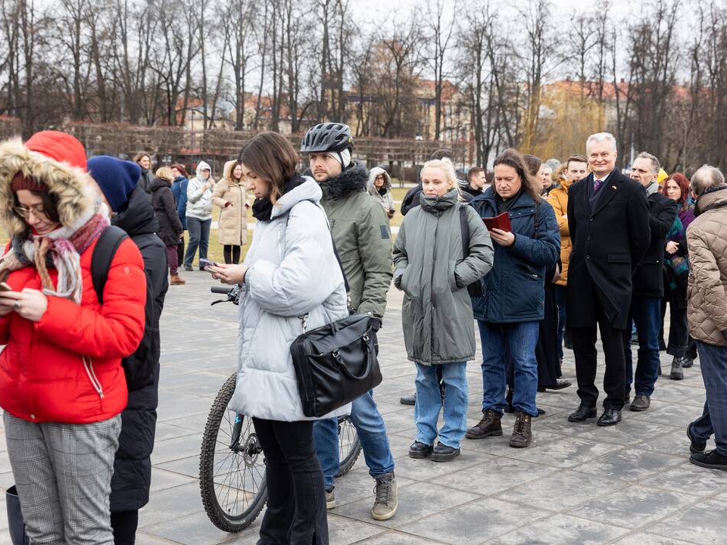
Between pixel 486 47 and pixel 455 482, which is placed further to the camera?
pixel 486 47

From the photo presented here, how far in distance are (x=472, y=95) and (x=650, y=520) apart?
5940cm

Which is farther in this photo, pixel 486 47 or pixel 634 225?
pixel 486 47

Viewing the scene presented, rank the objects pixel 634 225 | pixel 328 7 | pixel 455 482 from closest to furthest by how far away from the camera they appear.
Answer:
pixel 455 482 → pixel 634 225 → pixel 328 7

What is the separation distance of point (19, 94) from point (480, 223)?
204ft

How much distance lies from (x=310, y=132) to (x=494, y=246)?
1956 mm

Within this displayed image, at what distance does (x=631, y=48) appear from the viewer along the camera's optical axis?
197 ft

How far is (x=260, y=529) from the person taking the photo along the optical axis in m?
4.18

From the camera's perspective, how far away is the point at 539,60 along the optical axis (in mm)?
59203

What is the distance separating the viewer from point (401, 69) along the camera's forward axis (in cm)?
6553

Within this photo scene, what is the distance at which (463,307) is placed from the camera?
5610 mm

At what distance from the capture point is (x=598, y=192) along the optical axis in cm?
661

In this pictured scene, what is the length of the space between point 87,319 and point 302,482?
1206 mm

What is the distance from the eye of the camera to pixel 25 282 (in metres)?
2.92

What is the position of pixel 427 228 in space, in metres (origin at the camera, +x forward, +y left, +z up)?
(5.64, -0.39, 0.26)

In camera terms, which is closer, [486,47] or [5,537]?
[5,537]

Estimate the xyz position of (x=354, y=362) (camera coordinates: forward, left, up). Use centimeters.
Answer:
(366, 4, -35)

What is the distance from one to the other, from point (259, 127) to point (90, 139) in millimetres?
14105

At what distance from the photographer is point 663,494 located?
5.05m

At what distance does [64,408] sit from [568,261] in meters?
5.16

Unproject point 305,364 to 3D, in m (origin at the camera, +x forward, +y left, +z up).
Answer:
(3.49, 0.22, -0.34)

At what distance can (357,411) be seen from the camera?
14.9 ft

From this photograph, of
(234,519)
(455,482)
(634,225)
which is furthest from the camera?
(634,225)
